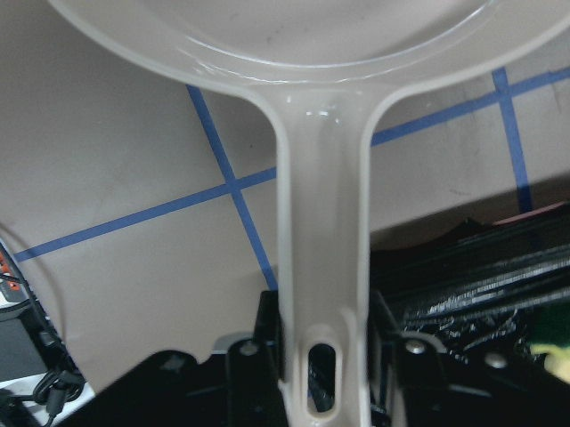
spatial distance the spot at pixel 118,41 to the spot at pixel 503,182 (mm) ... 324
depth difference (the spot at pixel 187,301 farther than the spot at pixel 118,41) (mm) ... 271
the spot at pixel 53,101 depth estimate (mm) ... 361
